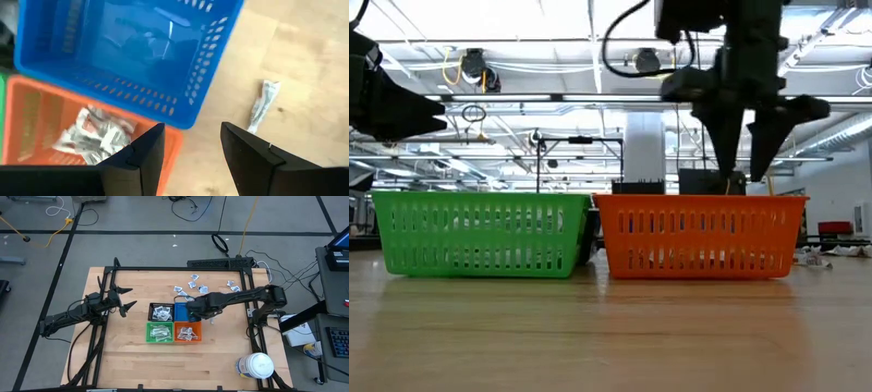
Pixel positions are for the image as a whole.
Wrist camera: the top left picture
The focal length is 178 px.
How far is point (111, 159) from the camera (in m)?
0.062
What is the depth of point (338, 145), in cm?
19.6
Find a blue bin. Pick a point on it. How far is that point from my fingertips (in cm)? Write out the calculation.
Where the fingertips would meet: pixel (191, 128), depth ≈ 10.9 cm
Blue bin: pixel (136, 49), depth ≈ 18.5 cm
Ahead = object depth - fingertip depth = 18.5 - 10.9 = 7.6 cm
Right of the fingertips ≈ -5.0 cm
Down from the fingertips ≈ -7.0 cm
Straight-line distance = √(ahead² + right² + down²) = √(7.6² + (-5.0)² + (-7.0)²) = 11.5 cm
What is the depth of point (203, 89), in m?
0.145
